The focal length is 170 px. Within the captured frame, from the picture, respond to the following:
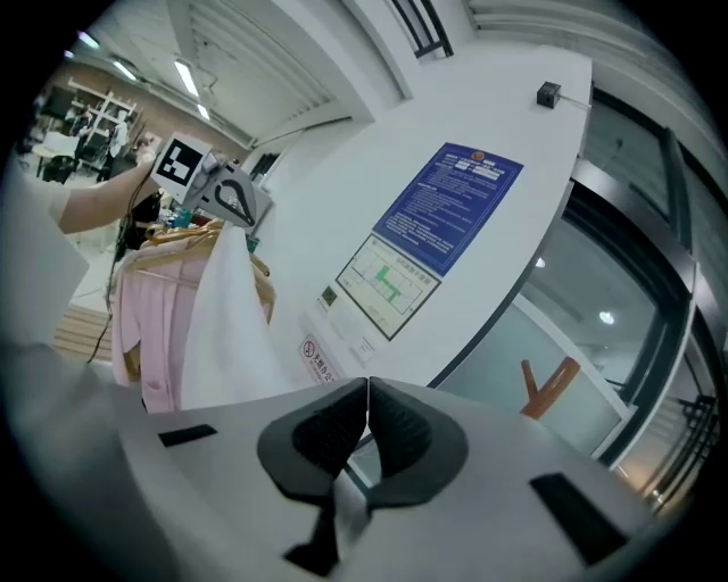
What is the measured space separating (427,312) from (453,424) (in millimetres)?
397

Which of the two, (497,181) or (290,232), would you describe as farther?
(290,232)

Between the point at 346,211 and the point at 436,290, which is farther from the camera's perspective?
the point at 346,211

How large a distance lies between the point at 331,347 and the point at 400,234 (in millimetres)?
427

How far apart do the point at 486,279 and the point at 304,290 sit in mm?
645

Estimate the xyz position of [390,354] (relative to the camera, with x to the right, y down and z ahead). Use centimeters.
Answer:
(5.7, 16.2, 45.1)

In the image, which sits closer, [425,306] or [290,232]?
[425,306]

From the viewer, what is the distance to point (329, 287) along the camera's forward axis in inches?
24.32

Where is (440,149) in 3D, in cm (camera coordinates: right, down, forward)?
(26.4, -54.2, 50.3)

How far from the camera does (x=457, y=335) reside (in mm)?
382

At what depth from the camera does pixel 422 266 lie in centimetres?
45.8

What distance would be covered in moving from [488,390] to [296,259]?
3.398ft

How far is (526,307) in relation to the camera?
0.567m

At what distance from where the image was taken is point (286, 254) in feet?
2.816

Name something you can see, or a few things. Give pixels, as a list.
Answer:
- cloth (229, 331)

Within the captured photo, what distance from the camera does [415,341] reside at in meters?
0.427

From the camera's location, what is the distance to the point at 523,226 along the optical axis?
0.337 m

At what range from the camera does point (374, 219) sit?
582 millimetres
